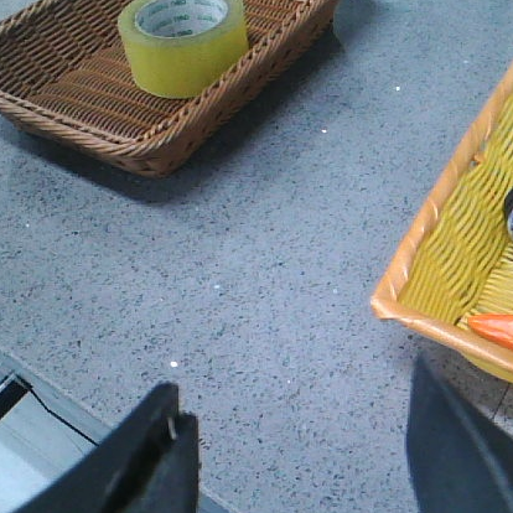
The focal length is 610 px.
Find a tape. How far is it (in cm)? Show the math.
Position in the image: (181, 31)
Endpoints: (126, 57), (244, 23)
Span in the image = sqrt((244 - 126)**2 + (57 - 23)**2) = 123 px
True span ~ 10.6 cm
Distance = focal length * true span / span in the image = 610 * 10.6 / 123 = 52.6 cm
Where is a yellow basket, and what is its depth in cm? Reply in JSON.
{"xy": [456, 269], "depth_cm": 36.2}
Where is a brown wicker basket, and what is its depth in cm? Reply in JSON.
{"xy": [48, 66], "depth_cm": 57.6}
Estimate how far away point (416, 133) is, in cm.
50.1
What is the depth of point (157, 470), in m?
0.090
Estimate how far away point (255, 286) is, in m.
0.411
